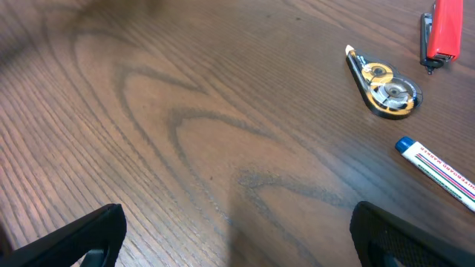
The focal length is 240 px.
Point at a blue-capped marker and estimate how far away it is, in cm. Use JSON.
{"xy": [447, 177], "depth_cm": 17.8}
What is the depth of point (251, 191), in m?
0.193
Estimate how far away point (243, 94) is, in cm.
24.6
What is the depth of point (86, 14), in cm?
33.5
